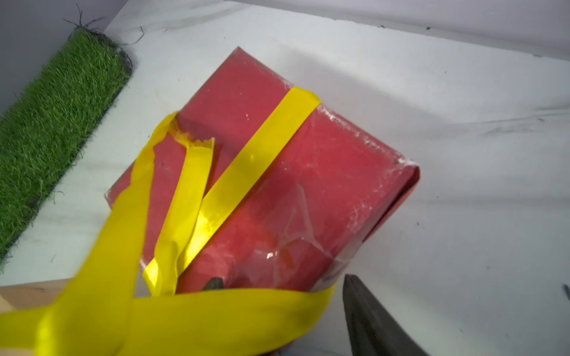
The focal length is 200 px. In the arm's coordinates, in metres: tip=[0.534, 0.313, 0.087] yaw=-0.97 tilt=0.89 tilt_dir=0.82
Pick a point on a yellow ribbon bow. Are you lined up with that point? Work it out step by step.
Yellow ribbon bow: pixel (214, 334)
Going straight down, the gripper lands at: (282, 287)
Offset right in the picture ≈ -0.020 m
Offset up in the picture ≈ -0.014 m
Picture right, in the arm's axes = (cos(yaw), sin(yaw)) = (cos(-0.97), sin(-0.97)) = (0.565, -0.825)
Picture up, in the arm's axes = (-sin(yaw), cos(yaw)) = (0.825, 0.565)
Move = offset right × picture right + offset up × picture up = -0.020 × (0.565, -0.825) + (-0.014) × (0.825, 0.565) = (-0.023, 0.009) m
Target = tip + move = (0.534, 0.313) + (-0.023, 0.009) = (0.511, 0.322) m
Length of the move = √((-0.023)² + 0.009²) = 0.025 m
Lined up (within 0.02 m)? 0.025 ≥ 0.02, so no
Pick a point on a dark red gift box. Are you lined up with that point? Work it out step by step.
Dark red gift box: pixel (337, 181)
Going straight down, the gripper lands at: (282, 287)
Offset right in the picture ≈ 0.029 m
Offset up in the picture ≈ 0.042 m
Picture right, in the arm's axes = (cos(yaw), sin(yaw)) = (cos(-0.97), sin(-0.97)) = (0.565, -0.825)
Picture up, in the arm's axes = (-sin(yaw), cos(yaw)) = (0.825, 0.565)
Move = offset right × picture right + offset up × picture up = 0.029 × (0.565, -0.825) + 0.042 × (0.825, 0.565) = (0.051, 0.000) m
Target = tip + move = (0.534, 0.313) + (0.051, 0.000) = (0.585, 0.313) m
Length of the move = √(0.051² + 0.000²) = 0.051 m
Lined up (within 0.02 m)? 0.051 ≥ 0.02, so no
